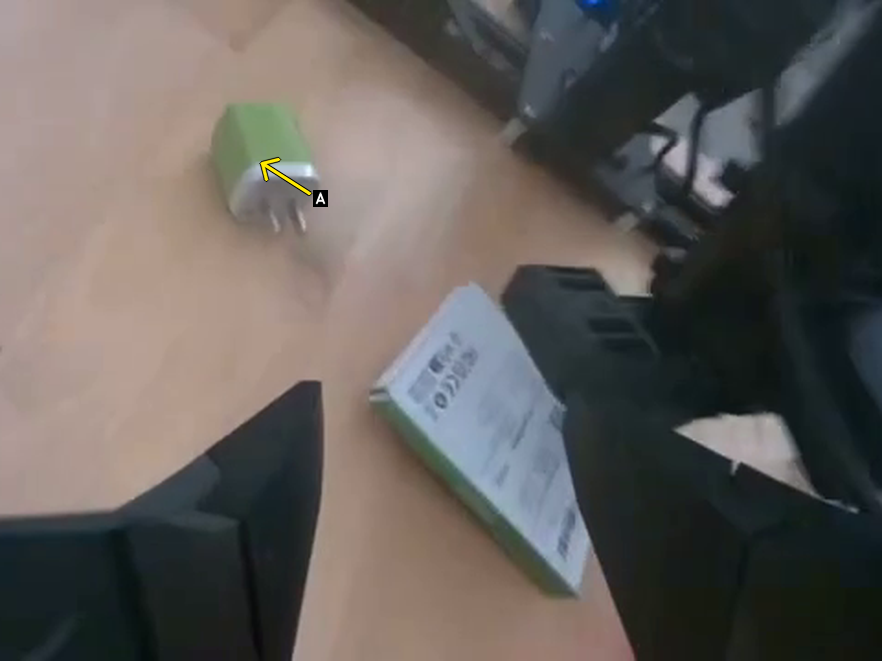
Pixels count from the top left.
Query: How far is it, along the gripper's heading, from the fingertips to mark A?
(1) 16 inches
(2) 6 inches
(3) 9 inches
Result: (2)
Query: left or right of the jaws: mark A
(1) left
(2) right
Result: (1)
